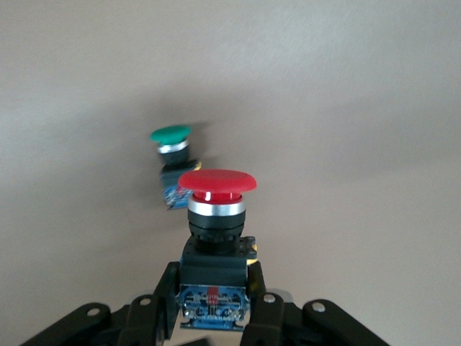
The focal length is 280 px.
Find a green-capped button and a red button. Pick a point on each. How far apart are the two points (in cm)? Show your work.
Green-capped button: at (171, 135), depth ≈ 25.9 cm
Red button: at (217, 187), depth ≈ 13.1 cm
Difference in the image plane ≈ 6.5 cm
Depth difference = 25.9 - 13.1 = 12.8 cm
Distance = √(difference in the image plane² + depth difference²) = √(6.5² + 12.8²) = 14.4 cm
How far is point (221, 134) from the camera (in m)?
0.29
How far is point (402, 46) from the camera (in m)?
0.26
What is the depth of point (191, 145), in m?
0.29
